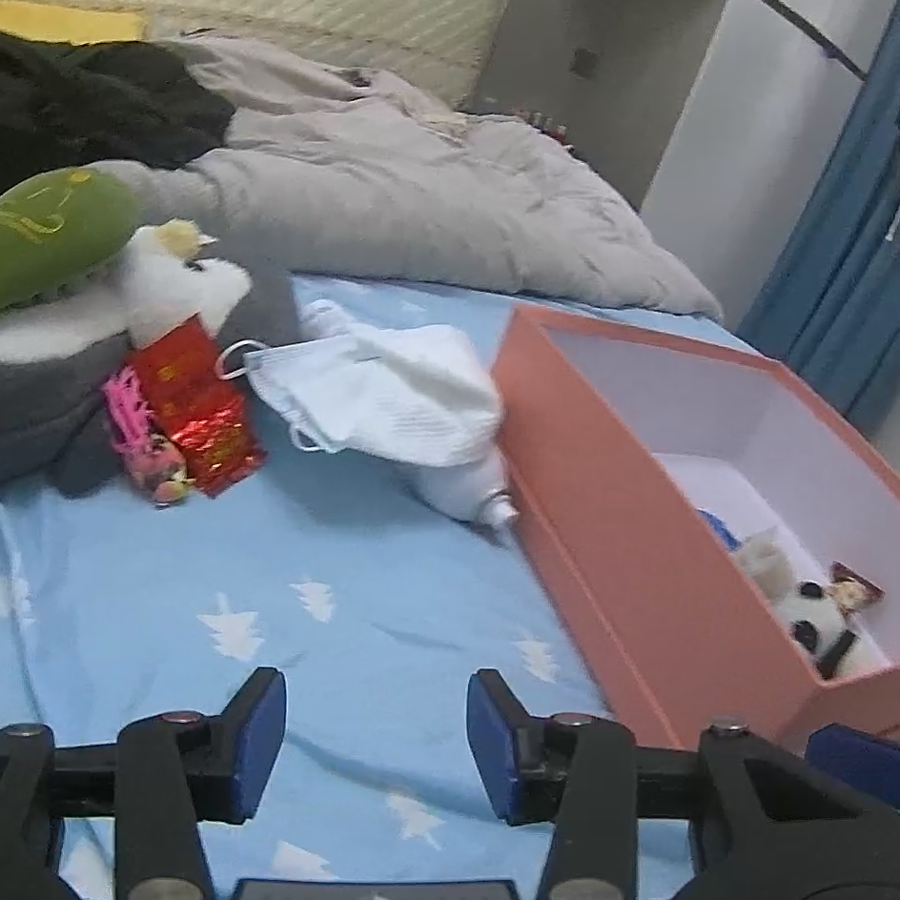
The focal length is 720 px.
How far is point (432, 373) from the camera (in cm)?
43.7
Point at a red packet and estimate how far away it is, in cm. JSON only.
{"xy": [194, 401], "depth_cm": 40.9}
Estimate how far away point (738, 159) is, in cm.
176.3
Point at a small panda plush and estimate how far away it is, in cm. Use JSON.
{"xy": [810, 611], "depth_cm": 38.8}
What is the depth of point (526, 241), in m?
0.750
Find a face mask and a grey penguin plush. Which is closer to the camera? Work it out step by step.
Face mask: at (390, 387), depth ~ 43.8 cm
Grey penguin plush: at (46, 379), depth ~ 34.3 cm
Comparison: 34.3 < 43.8
Closer: grey penguin plush
